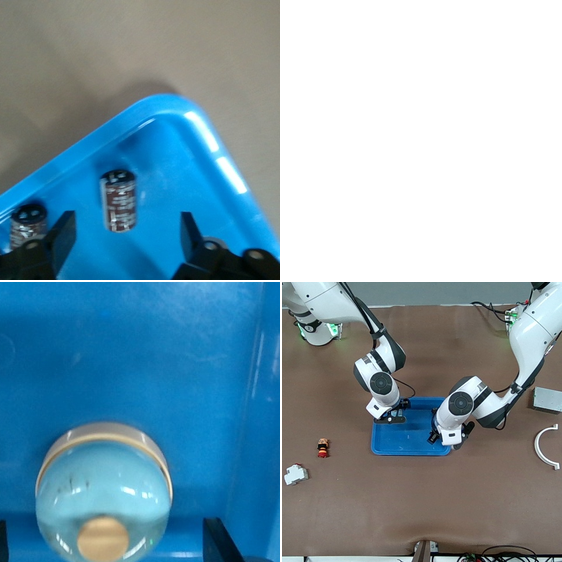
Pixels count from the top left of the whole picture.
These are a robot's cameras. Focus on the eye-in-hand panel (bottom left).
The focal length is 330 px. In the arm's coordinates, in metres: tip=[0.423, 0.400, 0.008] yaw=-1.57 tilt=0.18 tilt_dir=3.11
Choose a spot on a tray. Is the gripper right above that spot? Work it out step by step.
Tray: pixel (108, 299)
Spot straight below the gripper: (104, 525)
Error right in the picture ≈ 0.004 m
Error up in the picture ≈ 0.106 m
Picture right, in the arm's axes = (cos(yaw), sin(yaw)) = (cos(-1.57), sin(-1.57)) = (0.001, -1.000)
Picture up, in the arm's axes = (-sin(yaw), cos(yaw)) = (1.000, 0.001)
Move = error right × picture right + error up × picture up = 0.004 × (0.001, -1.000) + 0.106 × (1.000, 0.001) = (0.106, -0.004) m
Goal = tip + move = (0.423, 0.400) + (0.106, -0.004) = (0.529, 0.396) m
Distance to move = √(0.106² + (-0.004)²) = 0.106 m
Lined up (within 0.02 m)? 0.106 ≥ 0.02, so no
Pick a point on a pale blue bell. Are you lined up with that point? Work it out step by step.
Pale blue bell: pixel (105, 494)
Spot straight below the gripper: (104, 525)
Error right in the picture ≈ 0.003 m
Error up in the picture ≈ 0.035 m
Picture right, in the arm's axes = (cos(yaw), sin(yaw)) = (cos(-1.57), sin(-1.57)) = (0.001, -1.000)
Picture up, in the arm's axes = (-sin(yaw), cos(yaw)) = (1.000, 0.001)
Move = error right × picture right + error up × picture up = 0.003 × (0.001, -1.000) + 0.035 × (1.000, 0.001) = (0.035, -0.003) m
Goal = tip + move = (0.423, 0.400) + (0.035, -0.003) = (0.458, 0.397) m
Distance to move = √(0.035² + (-0.003)²) = 0.035 m
Lined up (within 0.02 m)? 0.035 ≥ 0.02, so no
